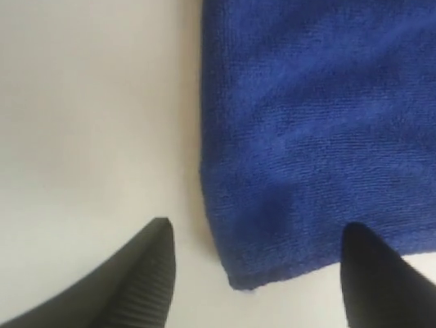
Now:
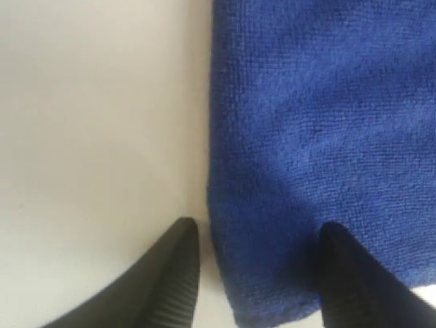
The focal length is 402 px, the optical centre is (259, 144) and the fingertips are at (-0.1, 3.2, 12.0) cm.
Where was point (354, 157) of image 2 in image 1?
[323, 144]
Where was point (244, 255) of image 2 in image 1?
[233, 225]
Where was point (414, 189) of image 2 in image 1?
[375, 172]
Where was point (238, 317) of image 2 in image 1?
[231, 278]
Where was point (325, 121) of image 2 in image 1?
[297, 114]
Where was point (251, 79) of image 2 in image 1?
[234, 79]
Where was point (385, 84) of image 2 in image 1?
[346, 83]
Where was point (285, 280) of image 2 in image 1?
[269, 244]
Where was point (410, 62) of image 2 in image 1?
[366, 65]
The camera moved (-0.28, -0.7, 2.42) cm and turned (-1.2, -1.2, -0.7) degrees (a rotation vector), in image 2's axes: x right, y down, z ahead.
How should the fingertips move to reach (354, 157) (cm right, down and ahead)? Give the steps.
In image 1: (323, 144)
Lens distortion: small
Without the rotation = (323, 144) rotated by (1.2, 1.2, 0.7) degrees = (332, 136)
Shift in x = 332 - 354 = -22 px
Pixels from centre = 332 - 259 = 73 px
Depth = (focal length · move right - pixels from centre · move ahead) / shift = (402 · (-0.28) - 73 · 2.42) / (-22) = (-112.56 - 176.66) / (-22) = -289.22 / (-22) = 13.1 cm
Right of the camera = (x - centre x) · depth / focal length = (354 - 259) · 13.1 / 402 = 3.1 cm
Down from the camera = (y - centre y) · depth / focal length = (157 - 144) · 13.1 / 402 = 0.4 cm
From the fingertips = (right, down, depth) - fingertips = (3.1, 0.4, 13.1) - (-0.1, 3.2, 12.0) = (3.2, -2.8, 1.1) cm
Between the fingers? no
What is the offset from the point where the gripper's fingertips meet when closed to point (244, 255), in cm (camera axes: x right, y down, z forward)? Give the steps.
In image 1: (233, 225)
Lens distortion: small
Without the rotation = (233, 225) rotated by (1.2, 1.2, 0.7) degrees = (241, 216)
Shift in y = 216 - 255 = -39 px
Pixels from centre = 216 - 144 = 72 px
Depth = (focal length · move down - pixels from centre · move ahead) / shift = (402 · (-0.7) - 72 · 2.42) / (-39) = (-281.4 - 174.24) / (-39) = -455.64 / (-39) = 11.7 cm
Right of the camera = (x - centre x) · depth / focal length = (244 - 259) · 11.7 / 402 = -0.4 cm
Down from the camera = (y - centre y) · depth / focal length = (255 - 144) · 11.7 / 402 = 3.2 cm
From the fingertips = (right, down, depth) - fingertips = (-0.4, 3.2, 11.7) - (-0.1, 3.2, 12.0) = (-0.3, 0.0, -0.3) cm
Between the fingers? yes
